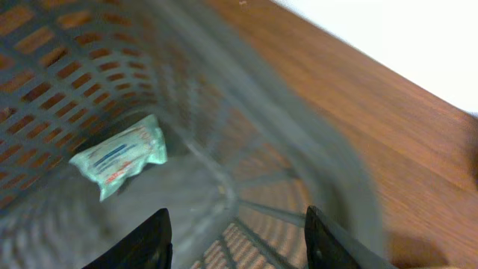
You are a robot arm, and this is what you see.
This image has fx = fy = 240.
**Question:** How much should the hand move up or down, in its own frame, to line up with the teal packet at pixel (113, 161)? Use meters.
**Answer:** 0.103m down

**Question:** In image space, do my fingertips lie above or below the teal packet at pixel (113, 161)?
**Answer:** below

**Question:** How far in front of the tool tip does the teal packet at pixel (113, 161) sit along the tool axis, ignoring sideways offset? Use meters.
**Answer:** roughly 0.207m

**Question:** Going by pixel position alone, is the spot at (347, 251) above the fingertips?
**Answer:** no

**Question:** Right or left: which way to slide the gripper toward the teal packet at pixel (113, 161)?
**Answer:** left

